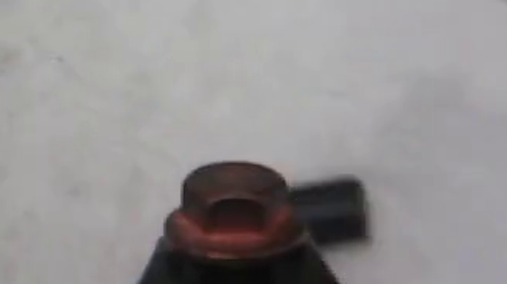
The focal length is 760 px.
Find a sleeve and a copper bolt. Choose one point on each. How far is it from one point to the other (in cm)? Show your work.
Sleeve: pixel (335, 207), depth ≈ 22.9 cm
Copper bolt: pixel (229, 213), depth ≈ 9.9 cm
Gap across the image ≈ 4.0 cm
Depth gap = 22.9 - 9.9 = 13.0 cm
Distance = √(gap across the image² + depth gap²) = √(4.0² + 13.0²) = 13.6 cm
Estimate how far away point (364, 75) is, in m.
0.246
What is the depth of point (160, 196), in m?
0.244
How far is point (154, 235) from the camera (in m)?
0.243
